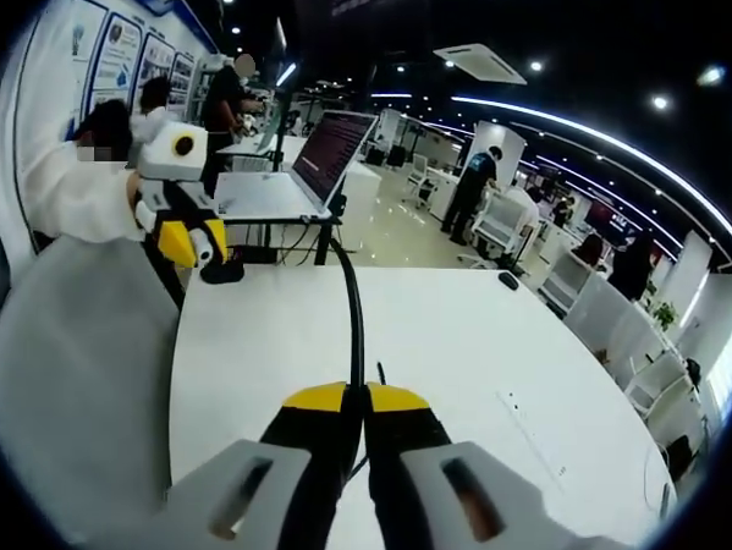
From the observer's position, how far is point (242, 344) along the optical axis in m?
0.390

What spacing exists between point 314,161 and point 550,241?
5270 mm

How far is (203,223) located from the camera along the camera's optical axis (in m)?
0.201

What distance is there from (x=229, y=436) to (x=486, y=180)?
3.585 metres

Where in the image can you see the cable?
(352, 304)

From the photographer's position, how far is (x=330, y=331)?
18.90 inches

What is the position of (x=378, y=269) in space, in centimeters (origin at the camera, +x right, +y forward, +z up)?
(3.4, 72.8, 1.6)

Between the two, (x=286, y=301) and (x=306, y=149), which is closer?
(x=286, y=301)

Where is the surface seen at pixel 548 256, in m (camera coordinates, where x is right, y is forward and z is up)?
(3.667, 4.238, 0.360)

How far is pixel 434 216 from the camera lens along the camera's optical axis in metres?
4.341

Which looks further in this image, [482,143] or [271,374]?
[482,143]

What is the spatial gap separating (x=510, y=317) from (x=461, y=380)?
378 millimetres

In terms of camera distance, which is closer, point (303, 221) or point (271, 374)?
point (271, 374)

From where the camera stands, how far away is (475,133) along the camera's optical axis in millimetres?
4881

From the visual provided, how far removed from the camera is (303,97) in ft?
14.554

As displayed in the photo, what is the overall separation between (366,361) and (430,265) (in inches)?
92.55

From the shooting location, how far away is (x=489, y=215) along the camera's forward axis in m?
2.528

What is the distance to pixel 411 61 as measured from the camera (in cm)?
32.2
